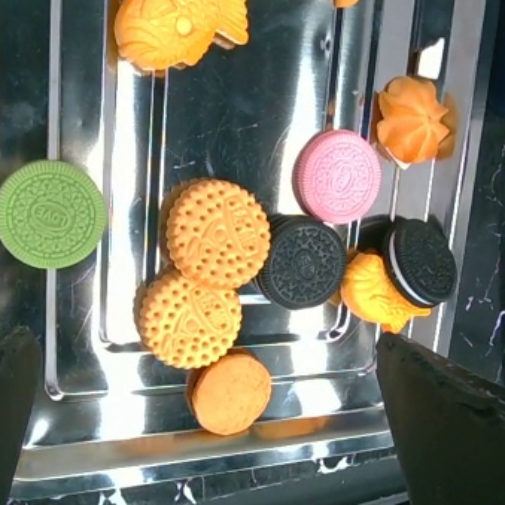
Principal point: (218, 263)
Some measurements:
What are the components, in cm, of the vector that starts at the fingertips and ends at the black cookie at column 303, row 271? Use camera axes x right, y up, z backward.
(4.2, 1.5, -12.8)

